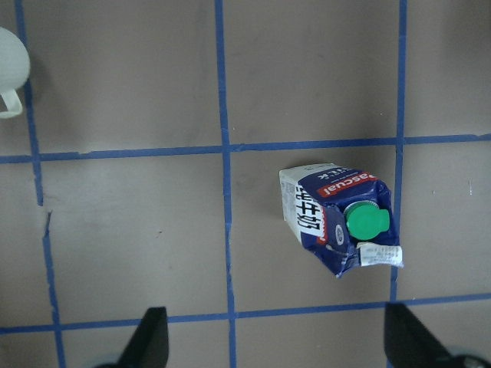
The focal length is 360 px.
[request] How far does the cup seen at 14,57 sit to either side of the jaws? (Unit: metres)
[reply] 0.272 m to the left
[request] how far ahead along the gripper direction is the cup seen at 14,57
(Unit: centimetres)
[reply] 25.4 cm
